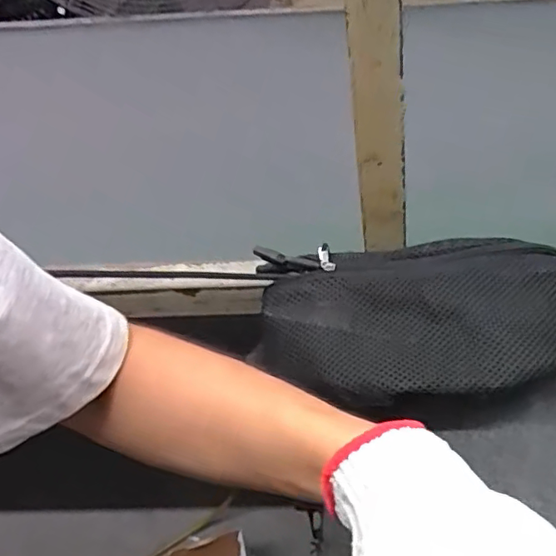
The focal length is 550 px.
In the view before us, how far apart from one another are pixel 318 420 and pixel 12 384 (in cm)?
15.7

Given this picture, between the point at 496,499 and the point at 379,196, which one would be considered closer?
the point at 496,499

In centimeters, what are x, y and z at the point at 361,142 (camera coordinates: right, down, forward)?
(7.0, -10.9, 43.8)

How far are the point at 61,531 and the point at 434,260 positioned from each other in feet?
3.57

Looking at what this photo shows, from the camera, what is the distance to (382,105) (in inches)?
16.11

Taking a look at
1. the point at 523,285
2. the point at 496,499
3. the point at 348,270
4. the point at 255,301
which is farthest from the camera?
the point at 255,301

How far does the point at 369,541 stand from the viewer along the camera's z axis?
0.23 m

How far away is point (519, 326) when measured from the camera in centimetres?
37.4

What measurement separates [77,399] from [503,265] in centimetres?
29.6

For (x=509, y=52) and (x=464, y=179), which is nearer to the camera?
(x=464, y=179)

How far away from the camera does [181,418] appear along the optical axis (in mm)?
322

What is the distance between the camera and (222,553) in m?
1.06

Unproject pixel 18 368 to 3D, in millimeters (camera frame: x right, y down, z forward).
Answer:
(-124, 44, 304)

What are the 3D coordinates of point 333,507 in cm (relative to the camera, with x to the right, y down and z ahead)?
(2.7, 10.6, 25.9)

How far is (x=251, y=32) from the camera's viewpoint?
1.22 meters

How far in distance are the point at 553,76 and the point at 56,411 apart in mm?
1368

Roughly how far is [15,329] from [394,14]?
0.30 m

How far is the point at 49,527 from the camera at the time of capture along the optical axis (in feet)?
4.02

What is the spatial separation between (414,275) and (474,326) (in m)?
0.06

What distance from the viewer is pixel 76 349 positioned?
318 millimetres

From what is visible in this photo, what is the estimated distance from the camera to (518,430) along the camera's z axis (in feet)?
1.24

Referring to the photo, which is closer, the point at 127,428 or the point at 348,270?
the point at 127,428

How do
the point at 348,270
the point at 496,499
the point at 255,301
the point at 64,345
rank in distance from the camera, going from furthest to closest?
the point at 255,301 > the point at 348,270 > the point at 64,345 > the point at 496,499
